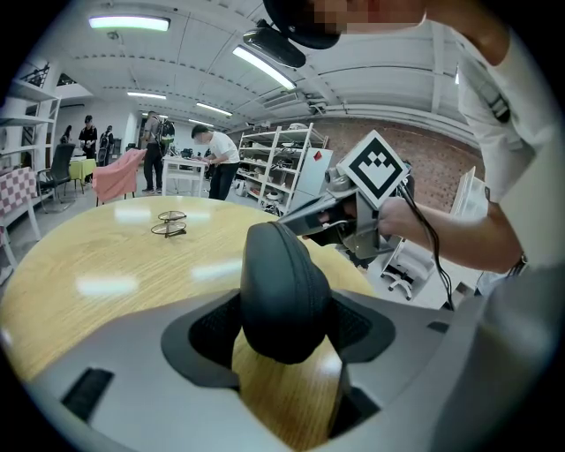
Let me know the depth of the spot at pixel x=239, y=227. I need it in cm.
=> 30.2 centimetres
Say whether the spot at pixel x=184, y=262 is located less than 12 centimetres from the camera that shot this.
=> no
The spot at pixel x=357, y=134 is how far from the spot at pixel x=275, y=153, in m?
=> 1.861 metres
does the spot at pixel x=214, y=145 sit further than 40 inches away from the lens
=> yes
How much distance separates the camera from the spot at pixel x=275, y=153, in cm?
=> 298.2 centimetres
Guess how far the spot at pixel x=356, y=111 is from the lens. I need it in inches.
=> 71.4 inches
